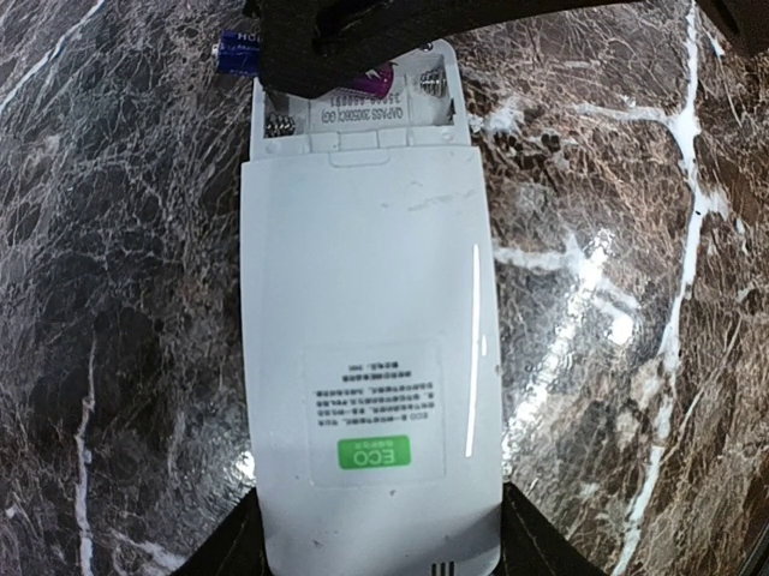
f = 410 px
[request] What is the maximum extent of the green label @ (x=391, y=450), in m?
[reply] It comes to about 0.014 meters.
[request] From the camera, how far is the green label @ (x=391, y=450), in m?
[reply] About 0.079 meters.
